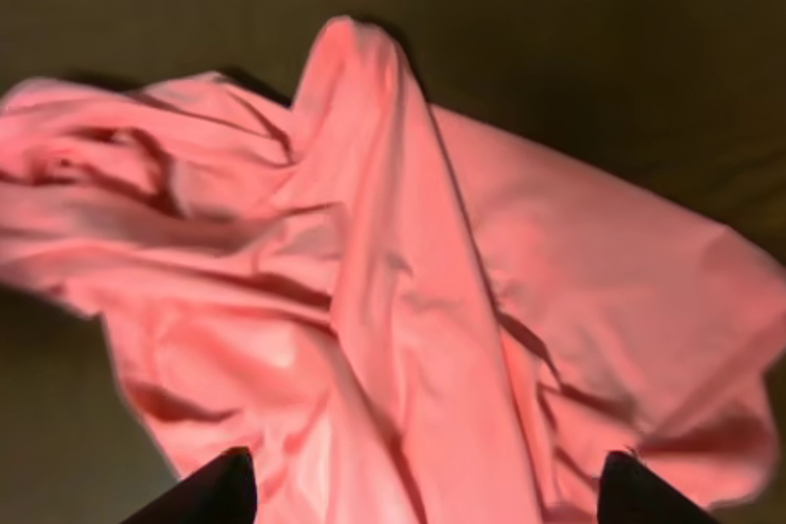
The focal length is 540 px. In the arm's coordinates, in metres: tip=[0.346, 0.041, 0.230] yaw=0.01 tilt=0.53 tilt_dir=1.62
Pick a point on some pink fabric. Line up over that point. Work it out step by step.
Pink fabric: at (412, 307)
Going straight down, the gripper lands at: (437, 390)
Offset right in the image ≈ -0.016 m
Offset up in the image ≈ 0.051 m
Image right, in the arm's axes = (cos(yaw), sin(yaw)) = (cos(0.01), sin(0.01)) = (1.000, 0.010)
Image up, in the arm's axes = (-sin(yaw), cos(yaw)) = (-0.010, 1.000)
Move = offset right × image right + offset up × image up = -0.016 × (1.000, 0.010) + 0.051 × (-0.010, 1.000) = (-0.017, 0.051) m
New position = tip + move = (0.346, 0.041) + (-0.017, 0.051) = (0.329, 0.092) m
Distance to move = √((-0.017)² + 0.051²) = 0.054 m
Lined up to begin with (within 0.02 m)? 0.054 ≥ 0.02, so no
